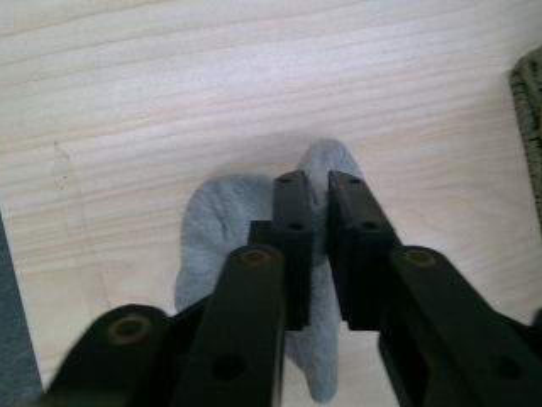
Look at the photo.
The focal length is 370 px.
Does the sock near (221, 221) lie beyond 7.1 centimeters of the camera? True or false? True.
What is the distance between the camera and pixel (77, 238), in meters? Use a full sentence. Pixel (77, 238) appears at a camera distance of 0.169 meters.
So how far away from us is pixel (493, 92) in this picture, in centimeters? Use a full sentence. In camera coordinates, pixel (493, 92) has a depth of 16.9 centimeters.
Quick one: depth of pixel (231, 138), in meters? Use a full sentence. The z-distance from the camera to pixel (231, 138) is 0.169 meters.
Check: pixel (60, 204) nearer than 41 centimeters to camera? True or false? True.
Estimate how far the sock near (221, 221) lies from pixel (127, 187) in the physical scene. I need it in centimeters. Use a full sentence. Pixel (127, 187) and the sock near (221, 221) sit about 4.5 centimeters from each other.
